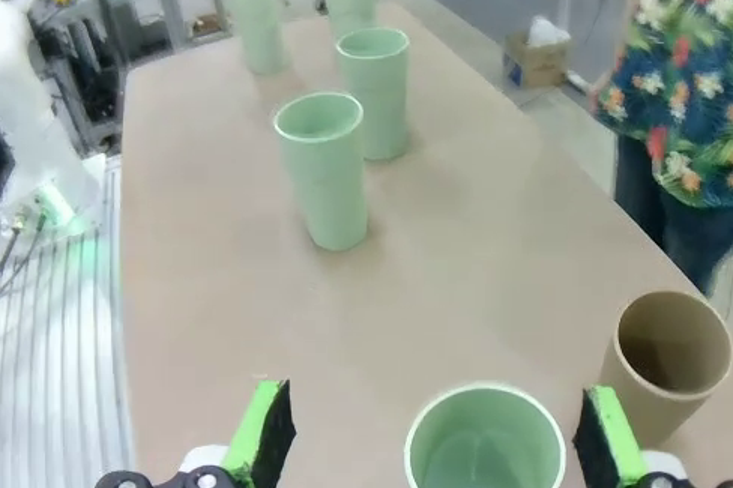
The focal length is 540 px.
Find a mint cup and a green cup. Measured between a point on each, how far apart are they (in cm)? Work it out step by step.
Mint cup: at (377, 84), depth ≈ 63.1 cm
Green cup: at (337, 182), depth ≈ 53.8 cm
Gap across the image ≈ 13.2 cm
Depth gap = 63.1 - 53.8 = 9.3 cm
Distance = √(gap across the image² + depth gap²) = √(13.2² + 9.3²) = 16.1 cm
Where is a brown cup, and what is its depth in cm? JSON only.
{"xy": [667, 358], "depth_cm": 37.1}
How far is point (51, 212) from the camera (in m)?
0.845
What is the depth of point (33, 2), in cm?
189.1
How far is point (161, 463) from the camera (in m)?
0.433
